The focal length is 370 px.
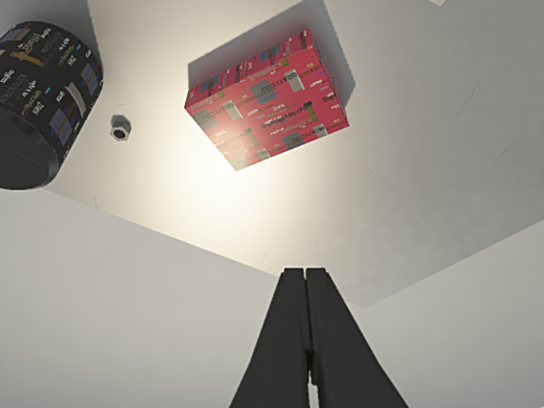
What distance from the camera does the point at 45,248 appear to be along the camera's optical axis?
1.559 metres

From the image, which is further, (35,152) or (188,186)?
(188,186)

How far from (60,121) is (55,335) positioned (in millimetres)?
2462

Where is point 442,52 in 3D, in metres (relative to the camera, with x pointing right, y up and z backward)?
(0.138, 0.122, -0.299)

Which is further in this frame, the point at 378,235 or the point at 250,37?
the point at 378,235

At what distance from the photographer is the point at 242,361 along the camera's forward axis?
2.621 metres

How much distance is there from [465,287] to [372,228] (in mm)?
1655

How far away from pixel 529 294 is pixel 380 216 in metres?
1.940

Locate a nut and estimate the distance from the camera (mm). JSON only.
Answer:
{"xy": [118, 134], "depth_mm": 353}

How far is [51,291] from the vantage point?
183.8 cm

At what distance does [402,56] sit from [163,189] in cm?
27.5

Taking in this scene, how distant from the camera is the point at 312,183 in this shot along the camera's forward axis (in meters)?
0.410

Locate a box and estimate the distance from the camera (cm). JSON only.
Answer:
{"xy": [269, 103], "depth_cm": 30.1}

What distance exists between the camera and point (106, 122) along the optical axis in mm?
347

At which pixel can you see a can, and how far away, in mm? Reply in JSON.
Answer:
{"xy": [43, 101], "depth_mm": 234}

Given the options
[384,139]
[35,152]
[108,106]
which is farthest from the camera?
[384,139]

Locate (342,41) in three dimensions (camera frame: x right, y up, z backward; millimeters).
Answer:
(56, 127, -292)

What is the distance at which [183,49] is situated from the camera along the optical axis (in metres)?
0.295

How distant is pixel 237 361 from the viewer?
2.620 m

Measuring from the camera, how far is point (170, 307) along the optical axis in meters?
1.981
